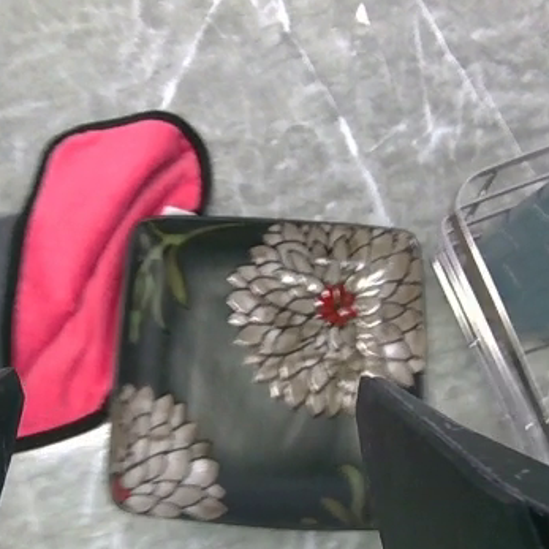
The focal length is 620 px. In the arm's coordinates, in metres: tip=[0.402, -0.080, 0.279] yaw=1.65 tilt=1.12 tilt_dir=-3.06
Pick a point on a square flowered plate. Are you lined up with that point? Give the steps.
Square flowered plate: pixel (269, 367)
Going straight down, the gripper lands at: (207, 437)
Error right in the image ≈ 0.041 m
Error up in the image ≈ 0.045 m
Image right, in the arm's axes = (cos(yaw), sin(yaw)) = (cos(1.65), sin(1.65)) = (-0.079, 0.997)
Image up, in the arm's axes = (-sin(yaw), cos(yaw)) = (-0.997, -0.079)
Move = error right × image right + error up × image up = 0.041 × (-0.079, 0.997) + 0.045 × (-0.997, -0.079) = (-0.048, 0.037) m
Goal = tip + move = (0.402, -0.080) + (-0.048, 0.037) = (0.354, -0.043) m
Length of the move = √((-0.048)² + 0.037²) = 0.061 m
Lined up (within 0.02 m)? 0.061 ≥ 0.02, so no
